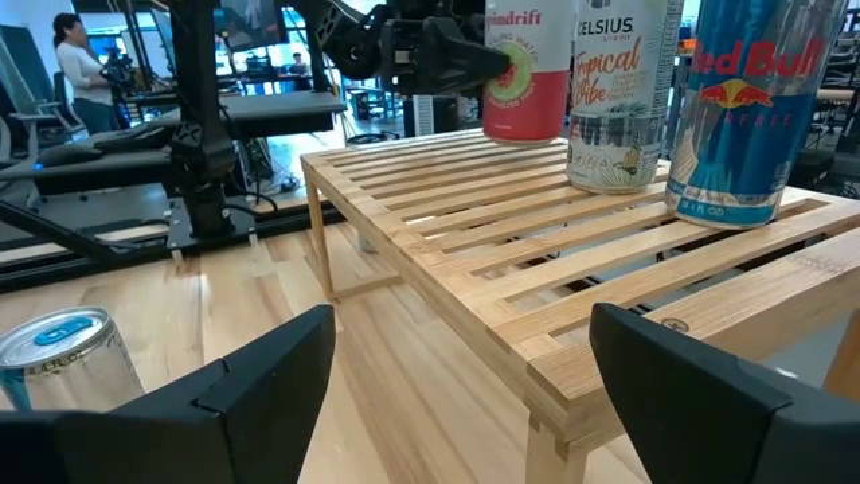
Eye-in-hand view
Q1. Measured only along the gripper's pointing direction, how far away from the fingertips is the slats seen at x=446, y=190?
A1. 20.4 centimetres.

